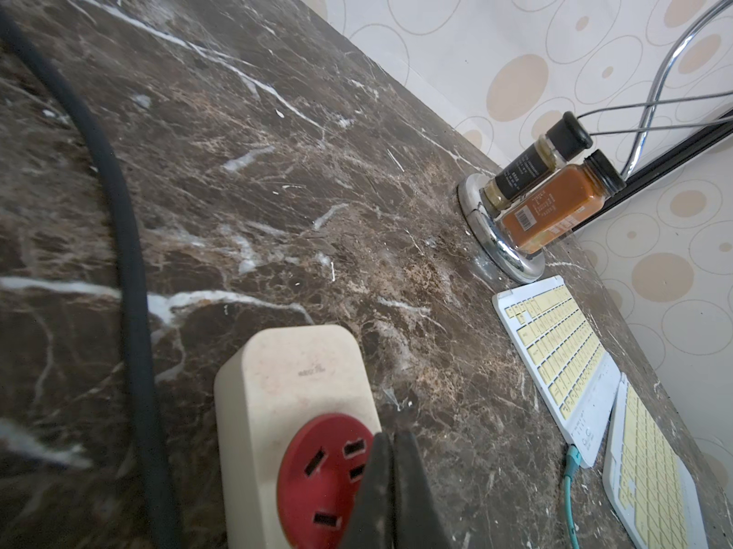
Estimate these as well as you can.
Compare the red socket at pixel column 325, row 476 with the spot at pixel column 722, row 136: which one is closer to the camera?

The red socket at pixel column 325, row 476 is in front.

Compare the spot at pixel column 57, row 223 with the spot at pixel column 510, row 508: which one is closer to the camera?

The spot at pixel column 57, row 223 is in front.

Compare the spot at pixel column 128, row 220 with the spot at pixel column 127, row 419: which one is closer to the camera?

The spot at pixel column 127, row 419 is in front.

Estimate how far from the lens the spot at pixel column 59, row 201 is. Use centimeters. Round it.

I'd estimate 12 cm.

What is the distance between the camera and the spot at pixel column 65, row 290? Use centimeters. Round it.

Roughly 10 cm.

